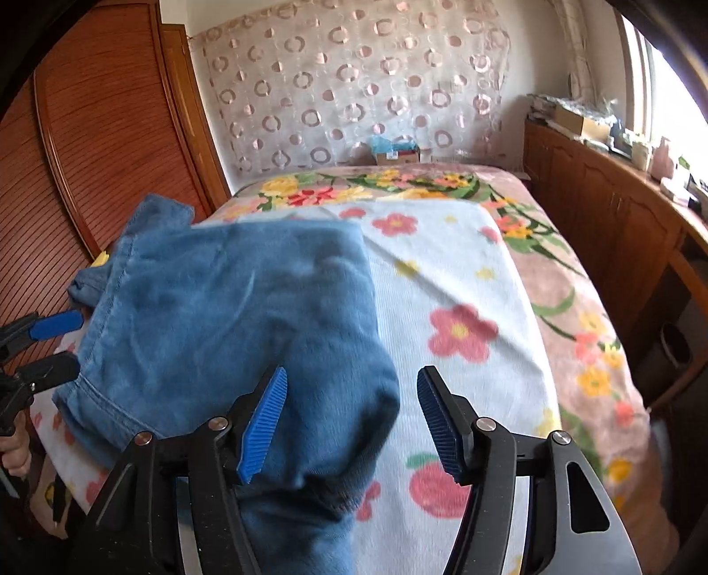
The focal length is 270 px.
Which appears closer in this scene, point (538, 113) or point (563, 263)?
point (563, 263)

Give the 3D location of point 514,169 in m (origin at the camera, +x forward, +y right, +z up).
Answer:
(1.672, 1.270, 1.058)

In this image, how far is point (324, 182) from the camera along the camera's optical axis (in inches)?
49.12

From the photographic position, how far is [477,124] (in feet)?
4.946

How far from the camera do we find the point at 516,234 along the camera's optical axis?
749 millimetres

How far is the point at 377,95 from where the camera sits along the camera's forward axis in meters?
1.484

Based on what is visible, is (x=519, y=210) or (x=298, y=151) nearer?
(x=519, y=210)

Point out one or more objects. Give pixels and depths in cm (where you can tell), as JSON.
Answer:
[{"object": "wooden headboard panel", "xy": [89, 146]}, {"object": "small box", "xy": [396, 153], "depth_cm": 160.5}]

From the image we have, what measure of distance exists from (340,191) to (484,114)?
1352 mm

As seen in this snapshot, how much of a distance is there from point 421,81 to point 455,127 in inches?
16.68

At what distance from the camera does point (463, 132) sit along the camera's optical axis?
5.166 ft

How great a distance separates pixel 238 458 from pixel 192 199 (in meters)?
1.335

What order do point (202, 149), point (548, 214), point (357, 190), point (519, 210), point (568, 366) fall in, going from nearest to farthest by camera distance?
point (568, 366), point (519, 210), point (357, 190), point (548, 214), point (202, 149)

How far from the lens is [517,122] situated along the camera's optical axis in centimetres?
141.3

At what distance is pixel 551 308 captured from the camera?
1.684 feet

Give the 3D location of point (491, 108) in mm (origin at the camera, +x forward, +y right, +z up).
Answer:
(1385, 996, 1406)

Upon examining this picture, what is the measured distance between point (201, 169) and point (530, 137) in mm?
2092

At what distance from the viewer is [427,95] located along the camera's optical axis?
4.700 ft
